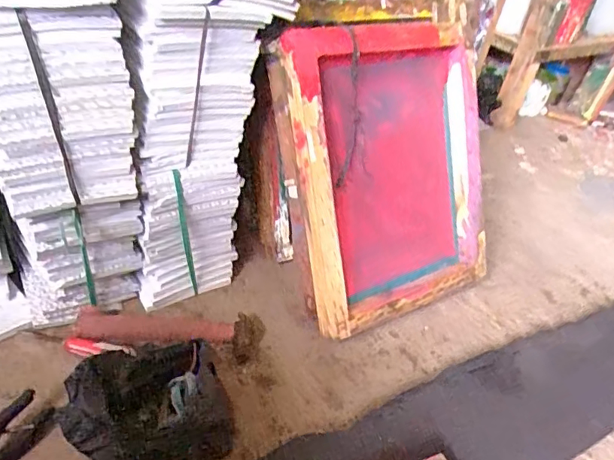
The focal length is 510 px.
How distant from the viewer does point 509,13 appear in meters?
1.376

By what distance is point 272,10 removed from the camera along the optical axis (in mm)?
665

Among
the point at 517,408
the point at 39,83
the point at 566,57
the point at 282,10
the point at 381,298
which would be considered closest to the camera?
the point at 39,83

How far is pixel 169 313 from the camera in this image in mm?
828

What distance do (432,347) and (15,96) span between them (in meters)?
0.691

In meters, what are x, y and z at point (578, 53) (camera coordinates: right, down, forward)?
(0.776, -0.505, 1.466)

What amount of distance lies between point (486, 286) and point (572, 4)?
80.5 centimetres

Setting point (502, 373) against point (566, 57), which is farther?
point (566, 57)

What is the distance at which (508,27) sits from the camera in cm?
140.9

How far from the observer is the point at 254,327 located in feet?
2.705

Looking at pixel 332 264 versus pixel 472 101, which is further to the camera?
pixel 472 101

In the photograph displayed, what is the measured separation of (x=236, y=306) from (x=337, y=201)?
23.8 centimetres

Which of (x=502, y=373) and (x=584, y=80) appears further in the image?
(x=584, y=80)

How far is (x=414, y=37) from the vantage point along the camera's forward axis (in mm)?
799

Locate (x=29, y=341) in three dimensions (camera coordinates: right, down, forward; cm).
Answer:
(-39.6, 16.0, 73.1)

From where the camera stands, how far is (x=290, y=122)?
76.1cm

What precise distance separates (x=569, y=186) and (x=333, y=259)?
795 millimetres

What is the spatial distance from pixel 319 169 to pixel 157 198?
9.44 inches

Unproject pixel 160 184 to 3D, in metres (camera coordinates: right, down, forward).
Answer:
(-0.211, -0.066, 0.739)

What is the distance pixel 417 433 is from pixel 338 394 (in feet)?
0.414

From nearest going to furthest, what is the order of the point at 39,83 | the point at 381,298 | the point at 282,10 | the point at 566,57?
the point at 39,83, the point at 282,10, the point at 381,298, the point at 566,57

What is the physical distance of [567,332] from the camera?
86.7cm

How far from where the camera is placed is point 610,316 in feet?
2.943
